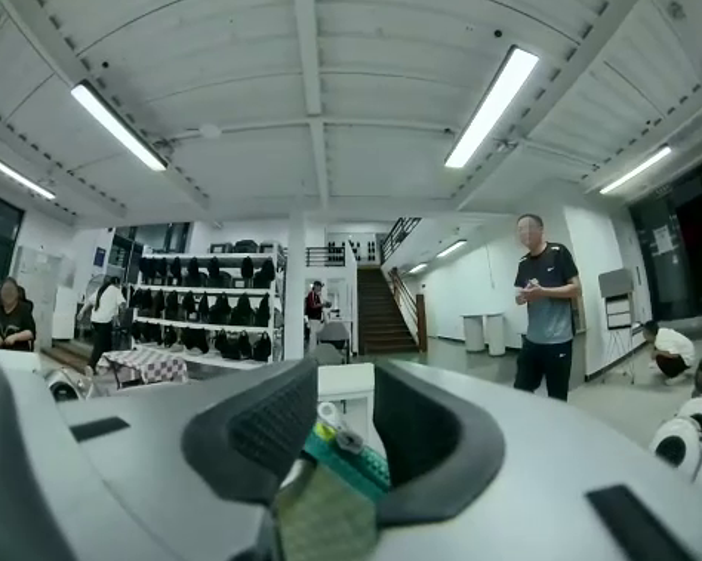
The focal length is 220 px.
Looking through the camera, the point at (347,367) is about 174.7 cm away.
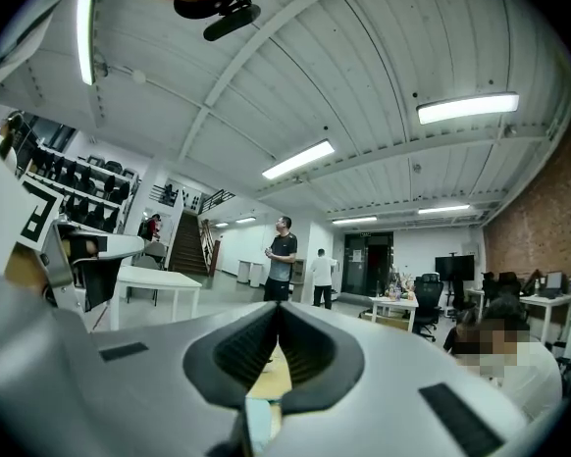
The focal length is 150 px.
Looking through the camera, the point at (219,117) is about 162.2 cm away.
